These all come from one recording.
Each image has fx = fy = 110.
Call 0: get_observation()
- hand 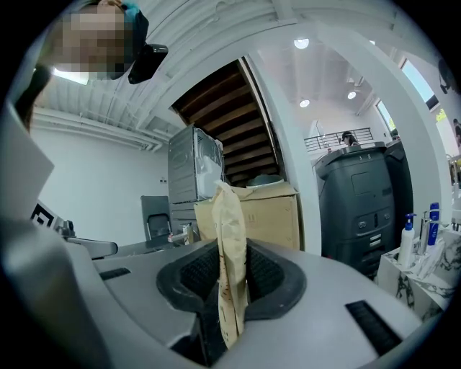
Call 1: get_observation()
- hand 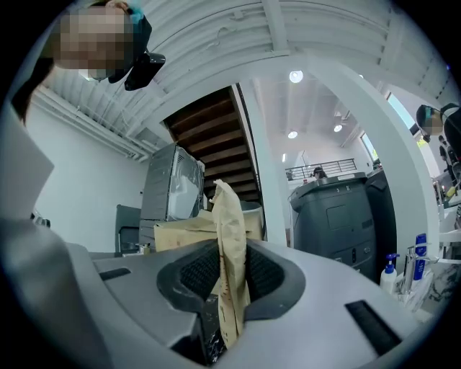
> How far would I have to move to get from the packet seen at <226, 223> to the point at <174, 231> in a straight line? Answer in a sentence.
The real-world distance between the packet seen at <226, 223> and the point at <174, 231> is approximately 0.44 meters.
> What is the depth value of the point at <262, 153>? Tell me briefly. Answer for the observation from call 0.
The depth of the point at <262, 153> is 2.05 meters.
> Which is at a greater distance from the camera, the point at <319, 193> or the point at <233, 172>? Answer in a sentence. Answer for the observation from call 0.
Of the two, the point at <319, 193> and the point at <233, 172>, the farther is the point at <233, 172>.
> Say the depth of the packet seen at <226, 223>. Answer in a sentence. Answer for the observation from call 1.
The packet seen at <226, 223> is at a depth of 0.09 meters.
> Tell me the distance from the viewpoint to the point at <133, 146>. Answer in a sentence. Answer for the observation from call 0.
The distance between the lens and the point at <133, 146> is 1.91 meters.
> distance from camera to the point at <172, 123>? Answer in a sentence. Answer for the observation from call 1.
From the lens, the point at <172, 123> is about 1.63 meters away.
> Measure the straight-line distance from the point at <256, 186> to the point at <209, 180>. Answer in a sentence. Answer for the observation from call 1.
Going straight from the point at <256, 186> to the point at <209, 180> covers 1.06 meters.
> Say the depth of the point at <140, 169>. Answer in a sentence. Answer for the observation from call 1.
In camera coordinates, the point at <140, 169> has a depth of 2.27 meters.
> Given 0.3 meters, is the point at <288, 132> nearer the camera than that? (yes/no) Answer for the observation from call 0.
no
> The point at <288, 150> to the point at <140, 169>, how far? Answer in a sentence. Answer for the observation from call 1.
distance from the point at <288, 150> to the point at <140, 169> is roughly 5.67 meters
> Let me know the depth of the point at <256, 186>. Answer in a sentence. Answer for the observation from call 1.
The point at <256, 186> appears at a camera distance of 2.25 meters.
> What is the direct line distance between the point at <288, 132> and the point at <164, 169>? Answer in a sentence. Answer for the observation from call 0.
Measured in 3D, the distance from the point at <288, 132> to the point at <164, 169> is 2.95 meters.
